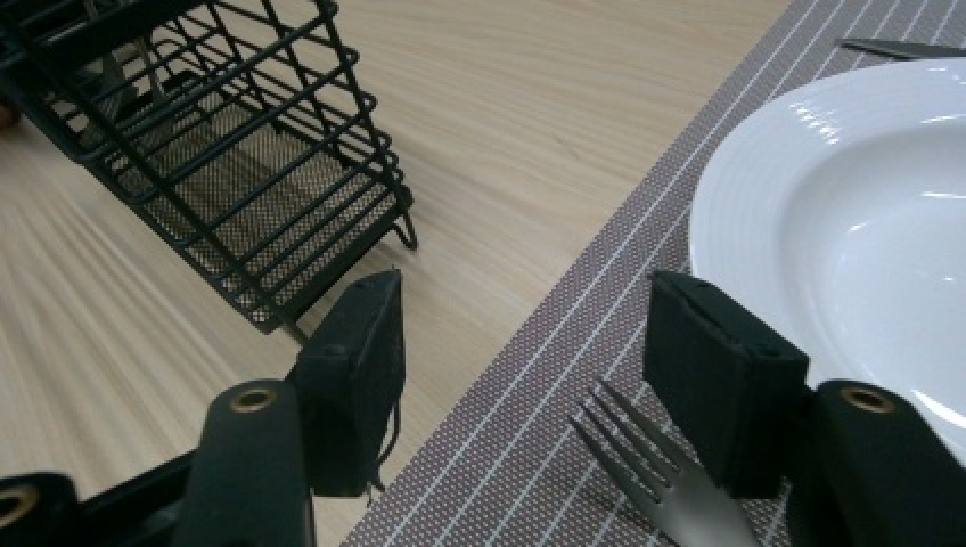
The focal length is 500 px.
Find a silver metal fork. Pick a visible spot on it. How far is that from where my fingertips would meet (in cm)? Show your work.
Where the fingertips would meet: at (521, 302), depth ≈ 11.2 cm
Silver metal fork: at (686, 507), depth ≈ 14.7 cm
Forward = object depth − fingertip depth = 14.7 − 11.2 = 3.5 cm
Right of the fingertips ≈ 5.3 cm
Down from the fingertips ≈ 6.4 cm
Straight-line distance = √(forward² + right² + down²) = √(3.5² + 5.3² + 6.4²) = 9.0 cm
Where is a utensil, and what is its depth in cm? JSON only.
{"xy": [896, 49], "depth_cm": 25.8}
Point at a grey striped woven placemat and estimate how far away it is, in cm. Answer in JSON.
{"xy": [502, 484], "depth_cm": 16.3}
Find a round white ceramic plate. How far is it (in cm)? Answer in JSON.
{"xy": [830, 208], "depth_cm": 19.0}
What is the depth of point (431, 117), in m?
0.284
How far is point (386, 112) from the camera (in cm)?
29.4
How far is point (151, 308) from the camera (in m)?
0.230
